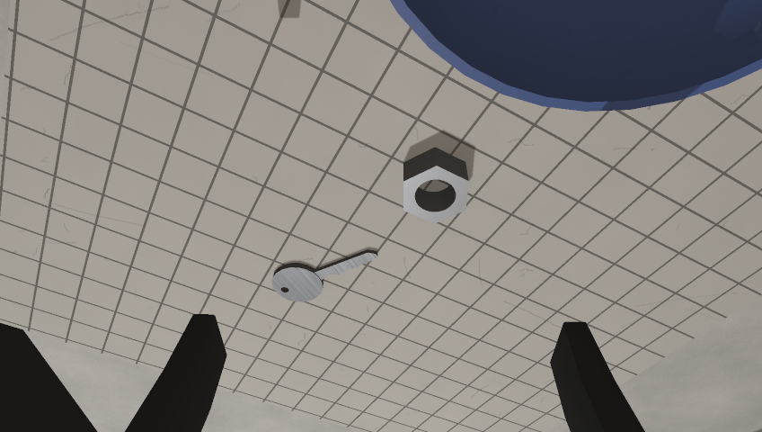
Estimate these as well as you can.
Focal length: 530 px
What side-to-side motion aligns the claw with the nut? Answer in inches.

right 0.8

left or right of the gripper, the key?

left

How far off are the gripper fingertips from the point at (396, 208)? Answer in inches. Digits only.

3.9

If you want to line up with the point at (57, 145), is it a left or a right move?

left

